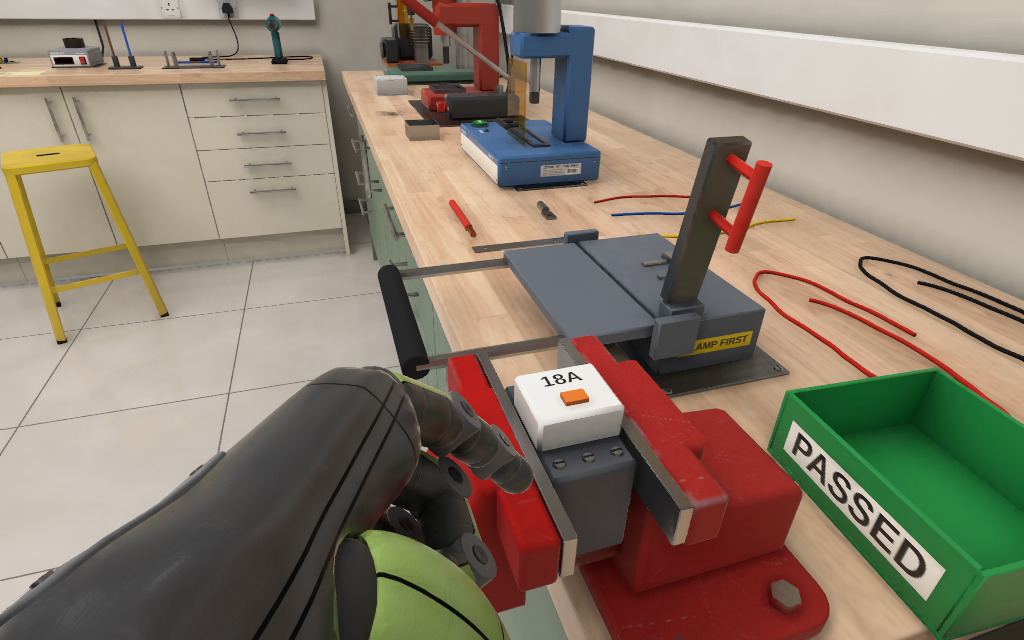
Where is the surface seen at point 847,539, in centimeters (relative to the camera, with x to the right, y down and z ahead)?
(22.5, 14.7, 37.8)

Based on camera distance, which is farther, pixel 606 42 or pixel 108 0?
pixel 108 0

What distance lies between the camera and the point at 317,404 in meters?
0.12

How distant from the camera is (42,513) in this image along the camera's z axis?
1462 mm

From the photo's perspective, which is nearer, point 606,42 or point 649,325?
point 649,325

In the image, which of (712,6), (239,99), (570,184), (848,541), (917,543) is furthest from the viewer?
(239,99)

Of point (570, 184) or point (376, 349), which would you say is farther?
point (376, 349)

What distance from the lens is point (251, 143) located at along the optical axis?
8.220 feet

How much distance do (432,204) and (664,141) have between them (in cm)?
70.1

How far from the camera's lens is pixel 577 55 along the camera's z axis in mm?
1012

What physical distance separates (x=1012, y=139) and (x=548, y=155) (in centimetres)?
63.5

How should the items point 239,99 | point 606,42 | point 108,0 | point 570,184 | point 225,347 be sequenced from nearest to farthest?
1. point 570,184
2. point 606,42
3. point 225,347
4. point 239,99
5. point 108,0

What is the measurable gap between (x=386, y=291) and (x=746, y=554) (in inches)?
14.88

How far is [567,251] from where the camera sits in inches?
25.16

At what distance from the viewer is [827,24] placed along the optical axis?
2.935ft

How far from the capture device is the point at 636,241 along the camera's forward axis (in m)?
0.67

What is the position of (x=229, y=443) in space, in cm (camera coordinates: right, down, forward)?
(-85.1, 37.2, 169.7)

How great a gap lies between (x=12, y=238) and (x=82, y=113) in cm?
64.5

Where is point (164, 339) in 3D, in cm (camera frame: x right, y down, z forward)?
(-134.7, 7.6, 218.4)

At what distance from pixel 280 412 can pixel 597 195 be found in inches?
37.19

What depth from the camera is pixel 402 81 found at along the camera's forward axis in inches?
73.97

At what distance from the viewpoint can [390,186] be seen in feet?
3.45

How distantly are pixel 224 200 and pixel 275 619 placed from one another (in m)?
2.89
